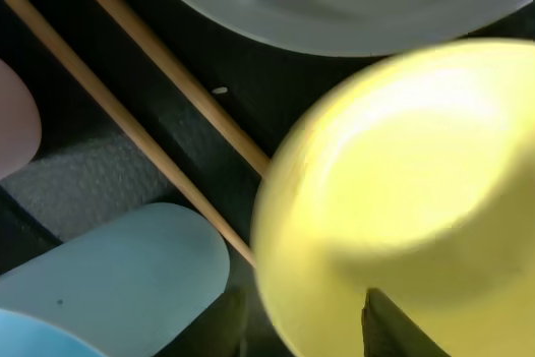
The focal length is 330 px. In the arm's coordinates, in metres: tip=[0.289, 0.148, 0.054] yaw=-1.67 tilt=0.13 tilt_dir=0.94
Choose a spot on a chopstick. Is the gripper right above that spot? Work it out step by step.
Chopstick: at (84, 71)
Spot straight below the gripper: (313, 236)
Gap right in the picture ≈ -0.100 m
Gap up in the picture ≈ 0.060 m
Picture right, in the arm's axes = (cos(yaw), sin(yaw)) = (cos(-1.67), sin(-1.67)) = (-0.099, -0.995)
Picture up, in the arm's axes = (-sin(yaw), cos(yaw)) = (0.995, -0.099)
Move = gap right * picture right + gap up * picture up = -0.100 * (-0.099, -0.995) + 0.060 * (0.995, -0.099) = (0.070, 0.094) m
Goal = tip + move = (0.289, 0.148) + (0.070, 0.094) = (0.359, 0.242) m
Distance to move = sqrt(0.070^2 + 0.094^2) = 0.117 m
Lined up (within 0.02 m)? 0.117 >= 0.02, so no
